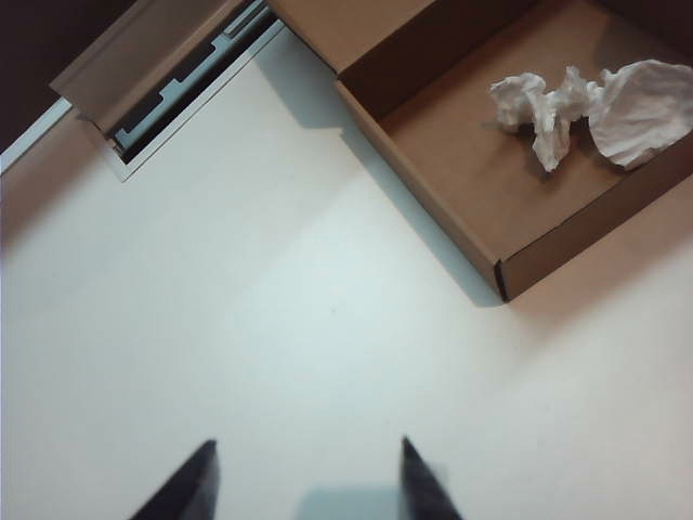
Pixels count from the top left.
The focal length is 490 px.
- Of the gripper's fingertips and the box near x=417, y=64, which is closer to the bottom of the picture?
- the gripper's fingertips
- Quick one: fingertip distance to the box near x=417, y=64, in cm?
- 33.8 cm
